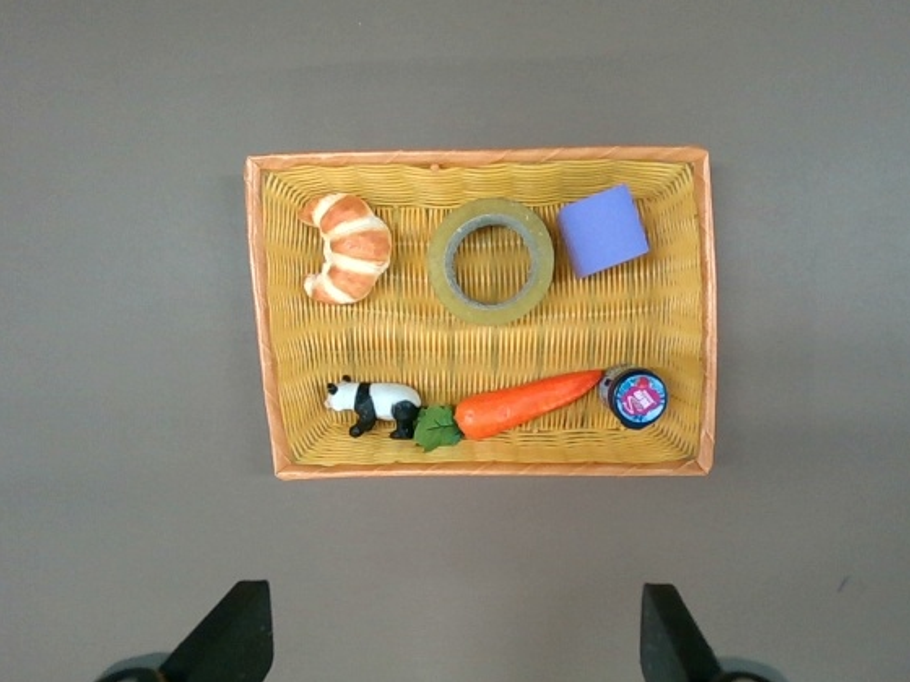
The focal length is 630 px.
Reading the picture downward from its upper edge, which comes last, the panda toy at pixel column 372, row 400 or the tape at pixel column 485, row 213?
the panda toy
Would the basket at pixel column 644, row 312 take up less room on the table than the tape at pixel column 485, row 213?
no
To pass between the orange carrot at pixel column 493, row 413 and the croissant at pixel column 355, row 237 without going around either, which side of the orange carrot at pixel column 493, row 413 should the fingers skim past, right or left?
left
